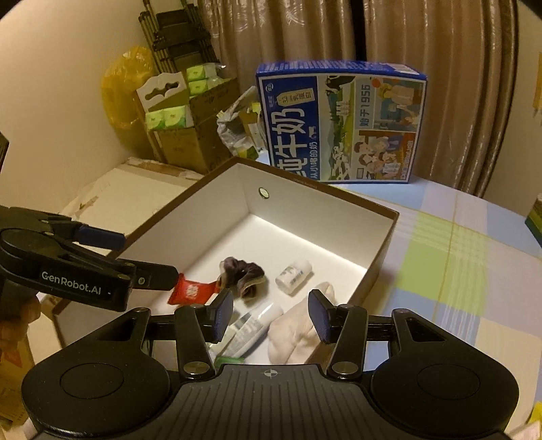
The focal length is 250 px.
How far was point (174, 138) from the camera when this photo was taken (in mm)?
1050

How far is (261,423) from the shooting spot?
0.132 ft

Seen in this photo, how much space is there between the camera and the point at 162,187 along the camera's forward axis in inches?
43.10

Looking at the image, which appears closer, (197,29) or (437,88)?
(437,88)

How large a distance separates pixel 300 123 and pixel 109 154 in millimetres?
1446

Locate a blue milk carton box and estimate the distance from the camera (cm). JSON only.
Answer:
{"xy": [338, 122], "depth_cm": 37.9}

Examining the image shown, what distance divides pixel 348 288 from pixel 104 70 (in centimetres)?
164.0

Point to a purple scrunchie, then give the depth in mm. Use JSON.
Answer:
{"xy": [242, 272], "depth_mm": 325}

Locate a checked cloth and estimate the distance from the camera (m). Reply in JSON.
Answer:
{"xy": [457, 271], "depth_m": 0.305}

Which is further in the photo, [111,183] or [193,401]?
[111,183]

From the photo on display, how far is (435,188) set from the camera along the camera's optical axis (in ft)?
1.434

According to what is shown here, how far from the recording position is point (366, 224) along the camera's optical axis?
28.3 centimetres

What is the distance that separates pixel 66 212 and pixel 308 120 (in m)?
1.463

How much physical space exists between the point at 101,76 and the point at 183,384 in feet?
5.463

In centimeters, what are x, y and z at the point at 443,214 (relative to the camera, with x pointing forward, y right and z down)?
(38.6, 31.5, -3.6)

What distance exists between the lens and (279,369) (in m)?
0.058

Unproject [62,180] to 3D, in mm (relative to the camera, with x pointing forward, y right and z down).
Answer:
(1101, -1232, -315)

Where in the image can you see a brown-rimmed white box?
[386, 237]

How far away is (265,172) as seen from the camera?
345 millimetres

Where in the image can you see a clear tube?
(252,326)

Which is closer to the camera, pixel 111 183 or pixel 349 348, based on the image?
pixel 349 348

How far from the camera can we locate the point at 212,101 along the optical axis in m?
1.012

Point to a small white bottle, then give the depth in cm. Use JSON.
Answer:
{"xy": [293, 276], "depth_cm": 31.8}
